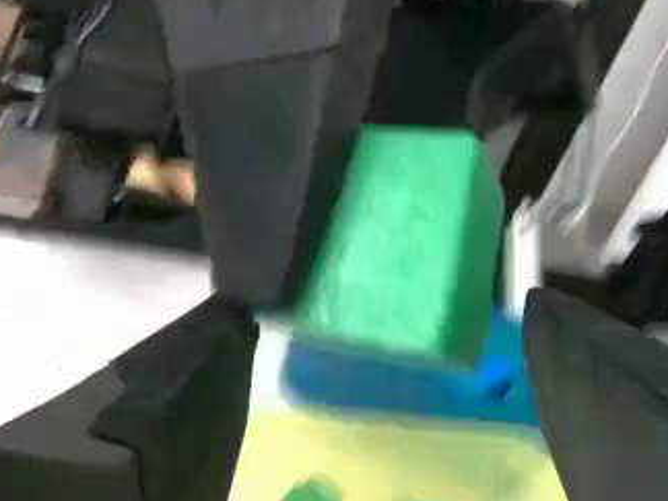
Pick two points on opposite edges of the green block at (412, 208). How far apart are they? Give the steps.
True span ≈ 3.3 cm
Endpoints: (384, 350), (429, 130)
Span in pixels = √((429 - 384)² + (350 - 130)²) = 225 px
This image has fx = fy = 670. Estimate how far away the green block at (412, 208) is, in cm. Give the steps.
Distance = focal length × true span / span in pixels = 670 × 3.3 / 225 = 9.8 cm
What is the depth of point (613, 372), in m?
0.079
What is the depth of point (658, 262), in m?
0.706
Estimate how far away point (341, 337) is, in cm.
9.8
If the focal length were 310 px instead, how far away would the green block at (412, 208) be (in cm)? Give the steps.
Distance = focal length × true span / span in pixels = 310 × 3.3 / 225 = 4.5 cm
